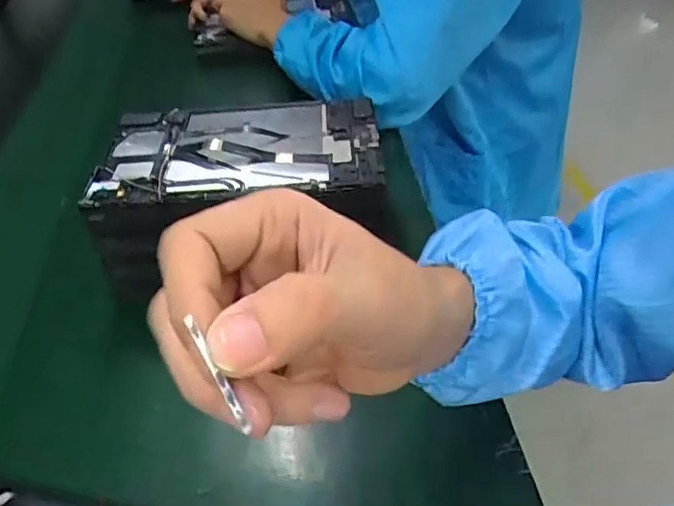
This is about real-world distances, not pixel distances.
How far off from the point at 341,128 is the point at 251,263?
0.326 metres

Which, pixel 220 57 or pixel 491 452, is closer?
pixel 491 452

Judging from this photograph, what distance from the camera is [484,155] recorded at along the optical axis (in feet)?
2.850

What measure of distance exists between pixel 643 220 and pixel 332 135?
10.01 inches

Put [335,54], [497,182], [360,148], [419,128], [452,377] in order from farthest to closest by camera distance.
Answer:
[497,182] > [419,128] > [335,54] > [360,148] > [452,377]

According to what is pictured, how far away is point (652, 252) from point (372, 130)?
247mm

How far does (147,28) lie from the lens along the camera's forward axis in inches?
38.30

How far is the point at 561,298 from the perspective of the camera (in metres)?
0.321

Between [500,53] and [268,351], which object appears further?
[500,53]

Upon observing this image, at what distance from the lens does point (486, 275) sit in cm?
28.1

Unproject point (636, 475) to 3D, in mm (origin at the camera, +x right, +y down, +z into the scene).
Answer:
(483, 357, 917)

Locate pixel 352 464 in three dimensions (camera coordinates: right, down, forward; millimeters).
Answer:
(11, 147, 396)

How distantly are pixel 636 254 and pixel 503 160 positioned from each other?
57.2 cm

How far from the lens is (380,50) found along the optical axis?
2.077 feet

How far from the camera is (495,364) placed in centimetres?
29.0

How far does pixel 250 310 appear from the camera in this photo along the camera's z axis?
160 mm

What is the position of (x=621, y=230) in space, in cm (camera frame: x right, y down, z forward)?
(18.3, -1.4, 36.5)

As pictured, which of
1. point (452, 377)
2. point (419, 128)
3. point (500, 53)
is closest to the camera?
point (452, 377)

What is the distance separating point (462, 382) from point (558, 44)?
0.688 metres

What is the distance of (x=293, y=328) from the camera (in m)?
0.157

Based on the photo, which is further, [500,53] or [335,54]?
[500,53]

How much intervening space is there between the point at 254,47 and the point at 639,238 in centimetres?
67.1

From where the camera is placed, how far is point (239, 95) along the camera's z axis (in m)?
0.935
